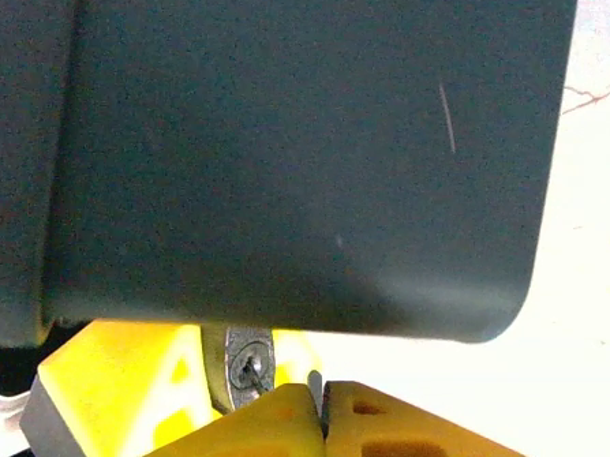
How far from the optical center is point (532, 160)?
0.065 metres

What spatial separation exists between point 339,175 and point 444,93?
0.015m

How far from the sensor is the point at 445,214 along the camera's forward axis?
63 mm

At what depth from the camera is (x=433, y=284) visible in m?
0.064

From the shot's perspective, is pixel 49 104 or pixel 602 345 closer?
pixel 49 104

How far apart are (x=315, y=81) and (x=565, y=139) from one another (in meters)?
0.079

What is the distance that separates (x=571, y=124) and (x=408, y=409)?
7.2 cm

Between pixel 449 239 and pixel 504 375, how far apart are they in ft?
0.378

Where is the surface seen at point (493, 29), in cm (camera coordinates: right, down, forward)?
(2.2, -2.3, 6.1)

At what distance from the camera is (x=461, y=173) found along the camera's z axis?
0.062 metres

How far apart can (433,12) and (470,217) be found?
0.078ft

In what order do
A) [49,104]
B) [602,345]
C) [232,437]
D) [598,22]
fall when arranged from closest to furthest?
[49,104] → [232,437] → [598,22] → [602,345]

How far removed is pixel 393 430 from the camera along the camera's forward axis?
0.239ft

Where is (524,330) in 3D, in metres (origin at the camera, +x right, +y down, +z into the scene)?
(0.060, 0.028, 0.146)

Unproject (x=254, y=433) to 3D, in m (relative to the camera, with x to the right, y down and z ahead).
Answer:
(-0.007, 0.028, 0.074)

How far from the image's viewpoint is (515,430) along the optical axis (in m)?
0.163

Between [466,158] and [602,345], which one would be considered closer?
[466,158]

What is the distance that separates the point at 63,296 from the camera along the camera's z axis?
56mm

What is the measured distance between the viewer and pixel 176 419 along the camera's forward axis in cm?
11.7

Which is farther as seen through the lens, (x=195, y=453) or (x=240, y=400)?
(x=240, y=400)

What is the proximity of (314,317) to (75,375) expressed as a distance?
0.258ft

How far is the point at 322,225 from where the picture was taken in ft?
0.198

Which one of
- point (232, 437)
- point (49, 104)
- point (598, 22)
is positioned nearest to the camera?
point (49, 104)
